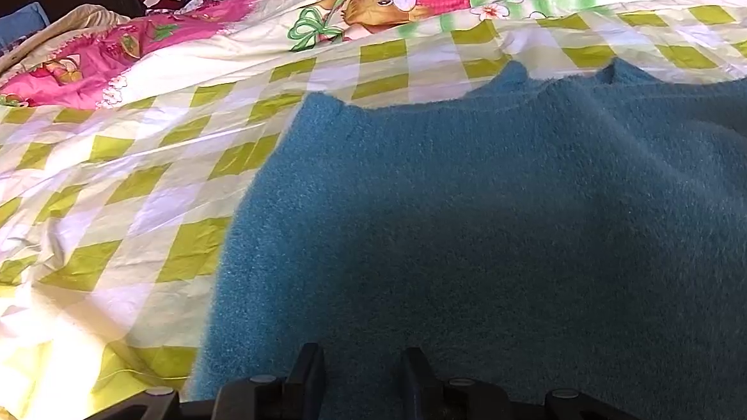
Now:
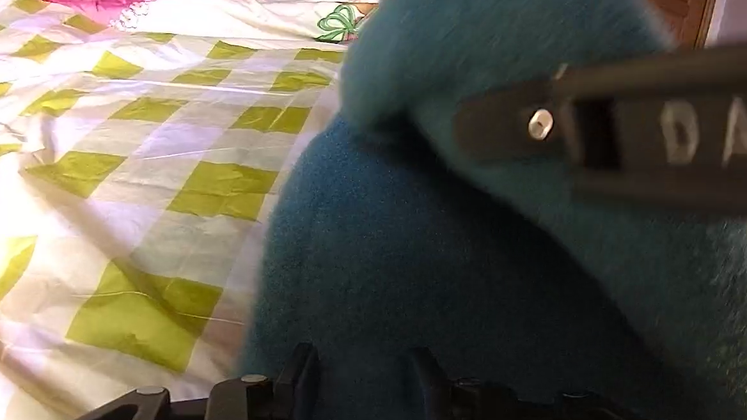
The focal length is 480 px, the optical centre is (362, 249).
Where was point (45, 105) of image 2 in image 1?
[52, 209]
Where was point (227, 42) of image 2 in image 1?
[206, 85]
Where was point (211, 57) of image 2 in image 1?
[193, 106]
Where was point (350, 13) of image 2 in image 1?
[315, 14]
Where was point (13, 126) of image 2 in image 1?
[28, 238]
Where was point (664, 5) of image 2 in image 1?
out of view
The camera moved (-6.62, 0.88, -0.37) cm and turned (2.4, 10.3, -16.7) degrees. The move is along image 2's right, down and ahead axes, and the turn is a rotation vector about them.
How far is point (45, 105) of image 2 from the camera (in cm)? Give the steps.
Match in image 1: (52, 209)
Lens distortion: too large to triangulate
Depth: about 35.5 cm
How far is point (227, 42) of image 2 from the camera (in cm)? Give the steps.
Match in image 1: (206, 85)
Lens distortion: too large to triangulate
Depth: about 55.0 cm
